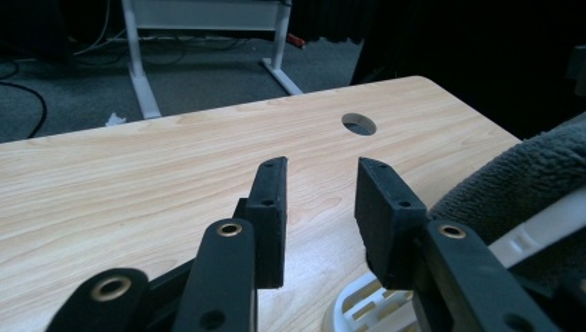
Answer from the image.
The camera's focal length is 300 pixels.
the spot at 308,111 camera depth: 41 cm
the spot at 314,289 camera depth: 23 cm
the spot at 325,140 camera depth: 37 cm
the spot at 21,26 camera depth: 112 cm
